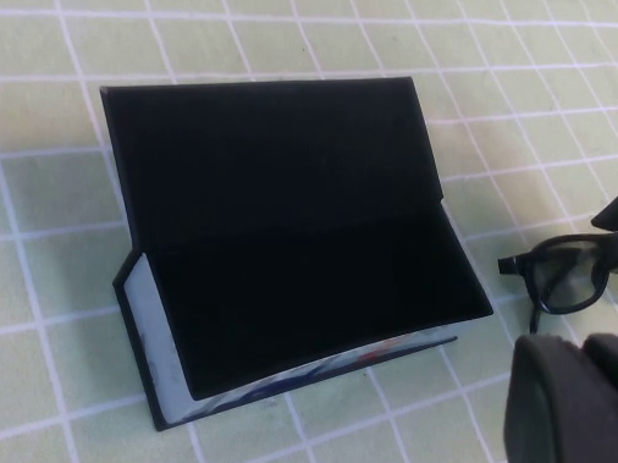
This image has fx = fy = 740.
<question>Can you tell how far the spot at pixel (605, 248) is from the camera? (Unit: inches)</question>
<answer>16.2 in</answer>
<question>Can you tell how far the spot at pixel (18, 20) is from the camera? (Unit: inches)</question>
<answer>14.1 in</answer>
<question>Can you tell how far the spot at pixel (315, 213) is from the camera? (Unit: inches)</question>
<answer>12.6 in</answer>
